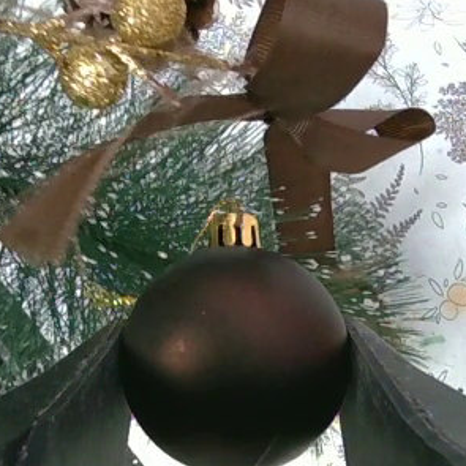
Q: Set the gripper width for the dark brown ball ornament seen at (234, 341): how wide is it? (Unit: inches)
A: roughly 1.8 in
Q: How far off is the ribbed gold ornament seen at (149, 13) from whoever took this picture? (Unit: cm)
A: Depth: 11.8 cm.
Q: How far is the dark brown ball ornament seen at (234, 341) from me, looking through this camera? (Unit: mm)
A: Approximately 115 mm.
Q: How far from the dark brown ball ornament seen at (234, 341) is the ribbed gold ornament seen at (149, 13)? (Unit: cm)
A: Approximately 6.5 cm.
